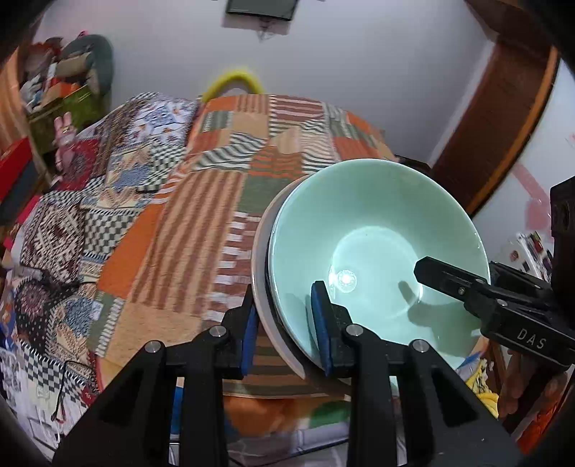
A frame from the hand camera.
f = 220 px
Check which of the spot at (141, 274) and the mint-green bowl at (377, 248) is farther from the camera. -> The spot at (141, 274) is the more distant one.
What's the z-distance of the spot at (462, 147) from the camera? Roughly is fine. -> It's roughly 159 centimeters from the lens.
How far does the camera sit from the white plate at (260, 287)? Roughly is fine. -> 10 centimeters, roughly.
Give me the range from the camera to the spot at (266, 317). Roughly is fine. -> It's 9 centimeters away.
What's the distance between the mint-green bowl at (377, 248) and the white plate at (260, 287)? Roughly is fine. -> ~10 centimeters
